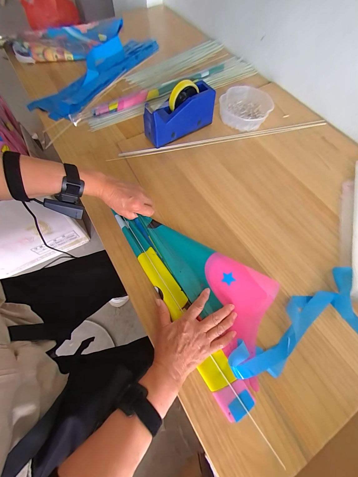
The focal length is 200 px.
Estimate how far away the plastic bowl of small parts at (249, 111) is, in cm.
61.3
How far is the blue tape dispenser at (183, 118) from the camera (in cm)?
54.9
